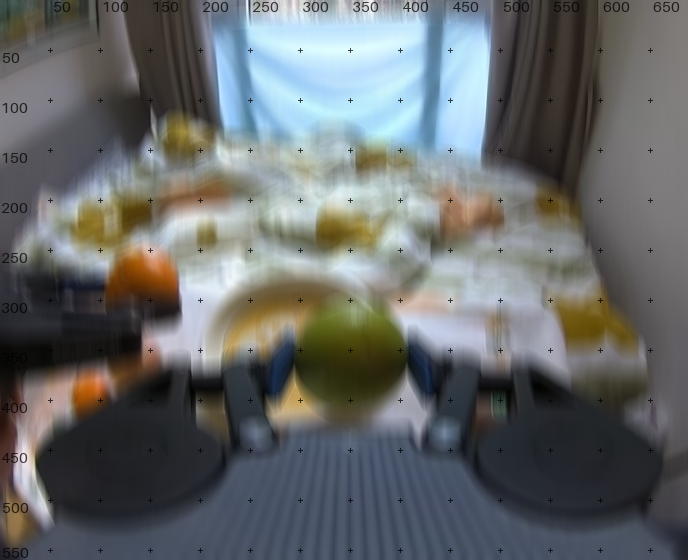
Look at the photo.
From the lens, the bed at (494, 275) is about 27.3 in away.
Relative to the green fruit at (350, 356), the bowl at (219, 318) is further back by 9.4 in.
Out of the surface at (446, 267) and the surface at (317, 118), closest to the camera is the surface at (446, 267).
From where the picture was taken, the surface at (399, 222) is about 29.8 in away.
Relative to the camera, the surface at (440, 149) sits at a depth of 55.7 in.
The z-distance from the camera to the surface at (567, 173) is 42.0 in.
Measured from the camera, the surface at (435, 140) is 54.8 in away.
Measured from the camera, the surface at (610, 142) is 30.1 in away.
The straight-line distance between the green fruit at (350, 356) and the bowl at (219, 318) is 11.2 in.
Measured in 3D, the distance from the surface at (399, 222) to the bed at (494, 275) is 10.2 in.
